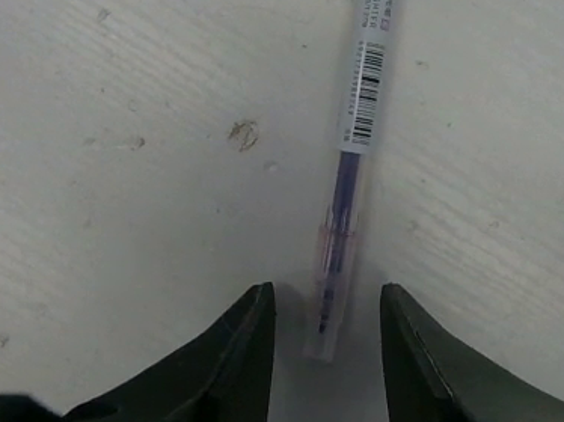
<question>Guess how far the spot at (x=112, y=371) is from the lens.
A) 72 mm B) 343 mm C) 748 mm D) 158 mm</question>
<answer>D)</answer>
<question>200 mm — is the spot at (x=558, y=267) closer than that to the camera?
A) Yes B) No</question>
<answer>A)</answer>
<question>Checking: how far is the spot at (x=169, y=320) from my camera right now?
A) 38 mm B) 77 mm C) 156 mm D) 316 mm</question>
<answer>C)</answer>
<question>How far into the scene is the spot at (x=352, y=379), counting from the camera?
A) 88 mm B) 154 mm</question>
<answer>B)</answer>
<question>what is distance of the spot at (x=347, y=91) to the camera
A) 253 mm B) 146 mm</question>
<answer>B)</answer>
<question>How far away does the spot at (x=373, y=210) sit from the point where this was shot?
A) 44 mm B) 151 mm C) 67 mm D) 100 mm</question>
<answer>B)</answer>
